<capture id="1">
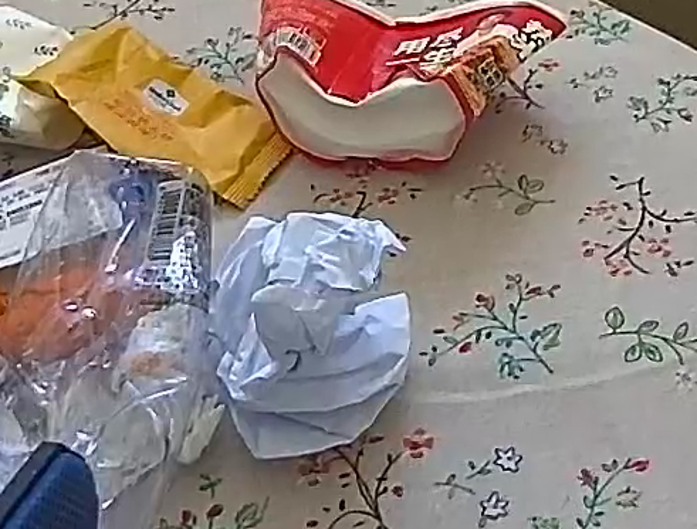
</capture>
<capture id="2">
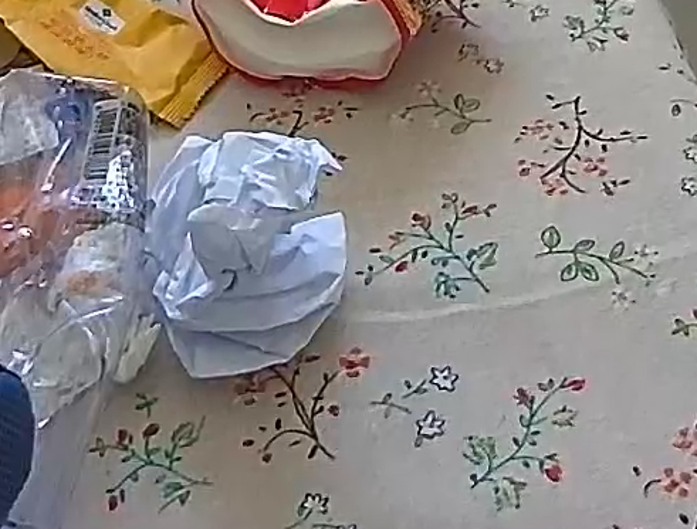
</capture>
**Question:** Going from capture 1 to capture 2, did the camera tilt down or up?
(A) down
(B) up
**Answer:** (A)

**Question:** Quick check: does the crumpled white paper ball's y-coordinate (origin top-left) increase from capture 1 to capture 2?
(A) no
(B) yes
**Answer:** (A)

